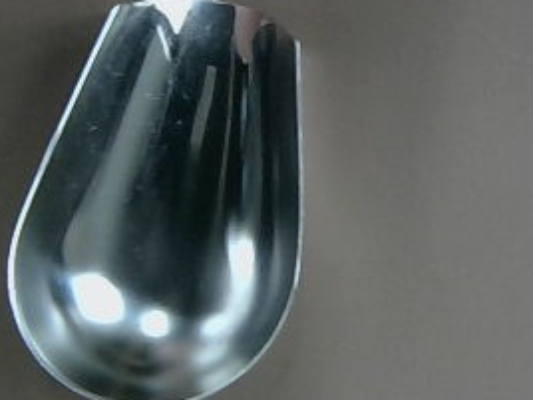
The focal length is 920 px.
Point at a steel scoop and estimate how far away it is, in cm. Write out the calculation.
Position in the image: (160, 215)
Opposite edges: (10, 304), (289, 304)
Apparent span = 289 − 10 = 279 px
Actual span ≈ 9.3 cm
Depth = focal length × actual span ÷ apparent span = 920 × 9.3 ÷ 279 = 30.7 cm
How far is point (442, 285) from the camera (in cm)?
35.0
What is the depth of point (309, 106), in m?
0.353
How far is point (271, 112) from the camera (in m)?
0.338
